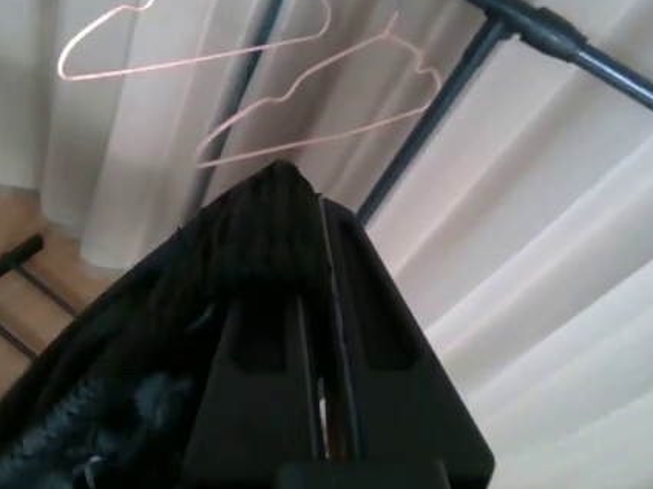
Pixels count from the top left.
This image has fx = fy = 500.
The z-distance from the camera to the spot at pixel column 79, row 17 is 100 centimeters.
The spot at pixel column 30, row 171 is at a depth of 143 centimeters.
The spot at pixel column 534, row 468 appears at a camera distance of 119 centimeters.
